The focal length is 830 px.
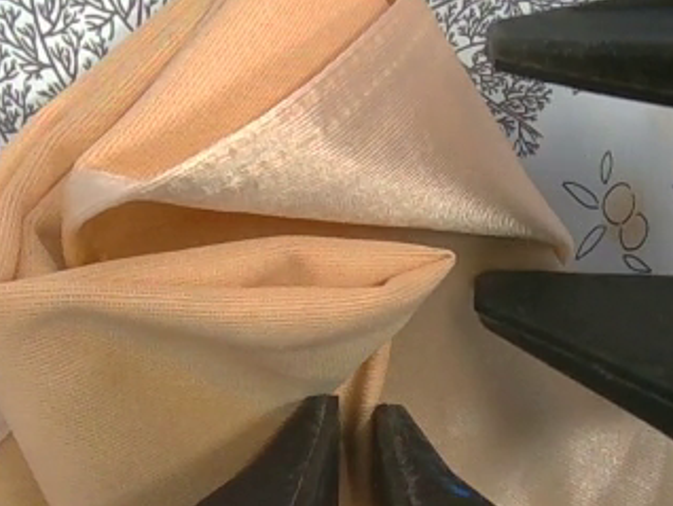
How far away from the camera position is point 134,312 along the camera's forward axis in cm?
11.0

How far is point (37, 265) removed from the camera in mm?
113

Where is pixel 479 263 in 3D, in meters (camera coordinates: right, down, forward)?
(0.027, 0.002, 0.155)

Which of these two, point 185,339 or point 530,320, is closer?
point 185,339

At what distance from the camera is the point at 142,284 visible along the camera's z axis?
111 millimetres

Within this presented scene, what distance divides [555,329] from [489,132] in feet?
0.116

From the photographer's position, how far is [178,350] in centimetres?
11.8

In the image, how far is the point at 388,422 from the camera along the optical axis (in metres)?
0.128

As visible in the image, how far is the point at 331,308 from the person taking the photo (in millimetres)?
122

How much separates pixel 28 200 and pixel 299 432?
5.0 cm

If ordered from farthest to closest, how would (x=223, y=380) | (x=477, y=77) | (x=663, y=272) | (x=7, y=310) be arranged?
(x=663, y=272) > (x=477, y=77) > (x=223, y=380) > (x=7, y=310)

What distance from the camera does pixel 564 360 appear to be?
135mm

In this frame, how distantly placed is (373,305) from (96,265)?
1.58 inches

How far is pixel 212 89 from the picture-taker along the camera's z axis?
117 mm

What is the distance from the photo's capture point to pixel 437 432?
158 mm

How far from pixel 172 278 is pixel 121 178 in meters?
0.016

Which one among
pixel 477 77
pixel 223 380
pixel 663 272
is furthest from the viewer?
pixel 663 272

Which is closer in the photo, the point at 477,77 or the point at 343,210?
the point at 343,210

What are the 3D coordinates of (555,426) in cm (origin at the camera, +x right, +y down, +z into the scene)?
(4.5, 3.6, 16.7)

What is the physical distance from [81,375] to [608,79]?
0.082 meters

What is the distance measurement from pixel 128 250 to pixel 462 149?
56mm

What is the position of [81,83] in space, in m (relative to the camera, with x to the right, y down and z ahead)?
(-0.039, -0.026, 0.131)

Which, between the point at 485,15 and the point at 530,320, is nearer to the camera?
the point at 530,320
